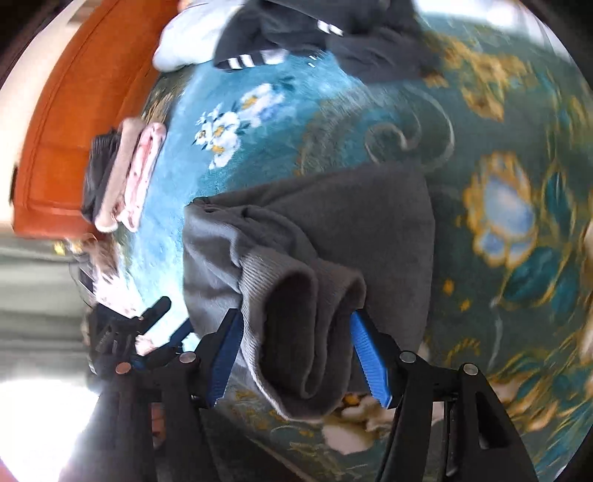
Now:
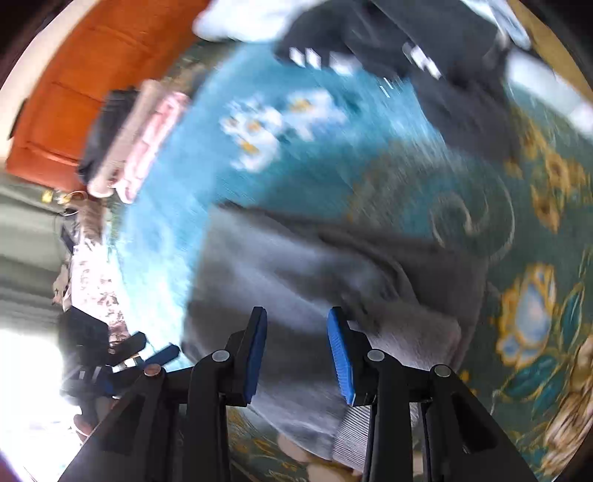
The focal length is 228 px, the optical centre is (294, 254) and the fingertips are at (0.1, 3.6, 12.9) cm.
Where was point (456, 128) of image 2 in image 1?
[368, 68]
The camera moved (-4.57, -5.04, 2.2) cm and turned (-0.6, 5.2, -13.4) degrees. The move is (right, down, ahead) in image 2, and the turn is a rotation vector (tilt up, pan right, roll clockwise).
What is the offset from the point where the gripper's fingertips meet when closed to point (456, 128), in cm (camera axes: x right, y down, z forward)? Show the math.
Same point in image 1: (368, 68)
Lens distortion: too large to triangulate
Depth ~ 13.6 cm
Right of the camera ~ 13.9 cm
Down from the camera ~ -10.8 cm
Offset = (right, down, depth) - fingertips = (13.9, -10.8, 13.6) - (0.1, 3.6, 12.9) = (13.8, -14.4, 0.7) cm
Between the fingers? no
